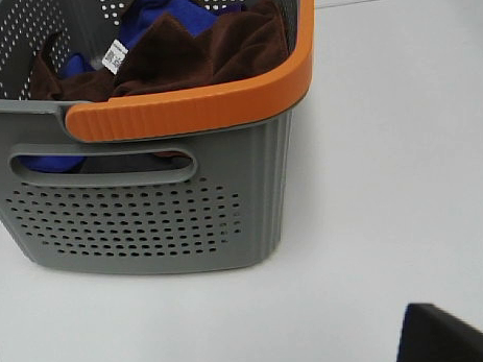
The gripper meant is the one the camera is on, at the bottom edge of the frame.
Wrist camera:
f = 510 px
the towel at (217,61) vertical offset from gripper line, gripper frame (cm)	up by 3
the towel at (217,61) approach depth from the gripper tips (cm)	40
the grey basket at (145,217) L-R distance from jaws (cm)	left by 3
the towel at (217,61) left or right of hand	right
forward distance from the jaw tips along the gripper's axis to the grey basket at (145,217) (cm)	24
